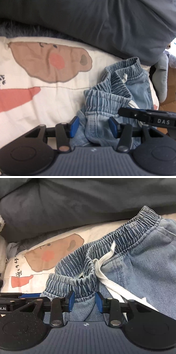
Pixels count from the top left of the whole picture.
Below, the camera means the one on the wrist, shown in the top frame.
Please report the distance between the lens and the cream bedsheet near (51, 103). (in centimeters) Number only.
15.1
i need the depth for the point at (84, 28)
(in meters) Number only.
0.213
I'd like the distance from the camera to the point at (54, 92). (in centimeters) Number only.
16.1
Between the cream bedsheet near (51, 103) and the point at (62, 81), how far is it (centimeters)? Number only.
4.7
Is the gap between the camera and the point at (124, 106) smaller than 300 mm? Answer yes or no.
Yes
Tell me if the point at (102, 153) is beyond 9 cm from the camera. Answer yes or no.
No
